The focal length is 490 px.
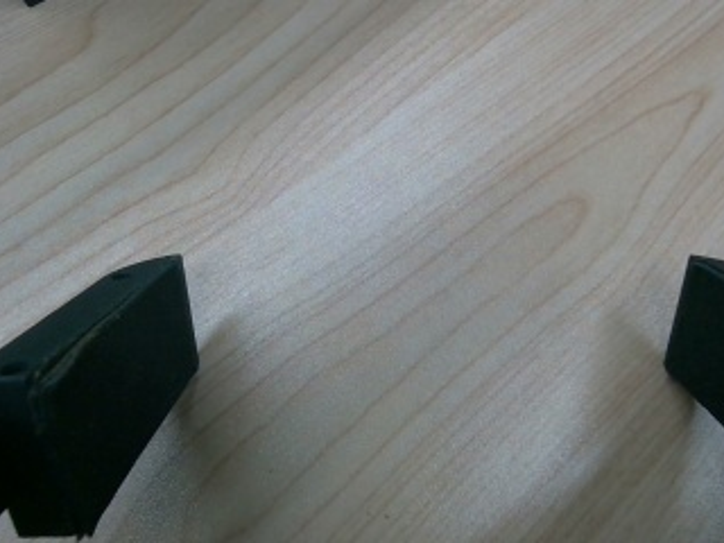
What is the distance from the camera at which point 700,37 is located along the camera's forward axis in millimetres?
111

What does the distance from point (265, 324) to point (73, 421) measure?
0.036 meters

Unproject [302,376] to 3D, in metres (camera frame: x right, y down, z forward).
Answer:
(-0.010, 0.018, 0.083)

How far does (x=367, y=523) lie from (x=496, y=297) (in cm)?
4.3

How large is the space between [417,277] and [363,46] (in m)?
0.058

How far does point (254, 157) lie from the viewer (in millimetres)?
101

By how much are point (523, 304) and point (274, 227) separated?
0.048m

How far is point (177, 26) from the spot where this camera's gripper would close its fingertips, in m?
0.088

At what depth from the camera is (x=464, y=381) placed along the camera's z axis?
8.1cm

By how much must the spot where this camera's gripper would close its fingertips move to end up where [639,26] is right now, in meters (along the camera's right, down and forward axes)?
(0.049, -0.066, 0.001)

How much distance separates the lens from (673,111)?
0.337 feet

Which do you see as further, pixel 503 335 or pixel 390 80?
pixel 390 80

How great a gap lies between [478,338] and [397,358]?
1.5cm

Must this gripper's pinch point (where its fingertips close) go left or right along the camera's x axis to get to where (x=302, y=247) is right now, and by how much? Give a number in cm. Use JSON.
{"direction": "left", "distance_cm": 2.8}

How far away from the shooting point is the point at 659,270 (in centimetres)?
8.8

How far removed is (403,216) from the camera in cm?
9.5

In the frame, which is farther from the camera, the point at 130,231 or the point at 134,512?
the point at 130,231

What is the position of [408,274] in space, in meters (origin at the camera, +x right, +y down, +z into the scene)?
(0.009, 0.001, 0.090)

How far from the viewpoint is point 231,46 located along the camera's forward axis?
113 mm

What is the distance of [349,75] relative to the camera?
10.9cm

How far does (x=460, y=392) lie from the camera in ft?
0.264

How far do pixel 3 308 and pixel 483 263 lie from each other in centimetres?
8.6

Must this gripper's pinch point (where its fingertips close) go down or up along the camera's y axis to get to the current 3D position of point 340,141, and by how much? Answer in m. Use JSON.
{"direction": "up", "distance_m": 0.034}

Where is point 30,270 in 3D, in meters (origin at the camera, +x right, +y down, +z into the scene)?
(-0.061, 0.000, 0.093)

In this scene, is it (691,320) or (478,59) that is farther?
(478,59)
